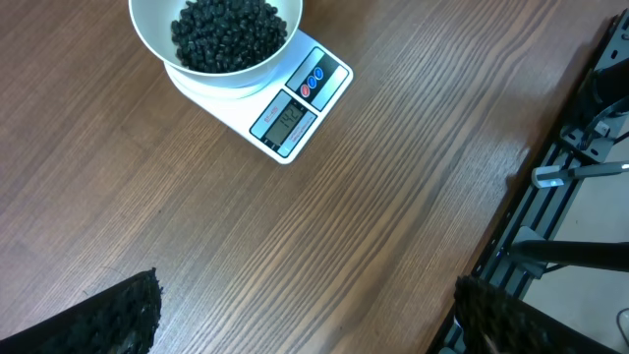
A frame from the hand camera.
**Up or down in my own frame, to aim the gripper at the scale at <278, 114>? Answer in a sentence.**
In the gripper frame, the vertical direction toward the scale at <278, 114> is down.

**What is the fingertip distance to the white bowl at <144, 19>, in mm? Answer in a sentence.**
The distance separating the white bowl at <144, 19> from the fingertips is 334 mm.

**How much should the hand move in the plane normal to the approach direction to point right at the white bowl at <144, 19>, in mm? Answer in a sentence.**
The sideways and vertical offset from the gripper's axis to the white bowl at <144, 19> is 169 mm to the left and 76 mm up.

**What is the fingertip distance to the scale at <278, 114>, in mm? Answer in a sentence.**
The distance separating the scale at <278, 114> from the fingertips is 309 mm.

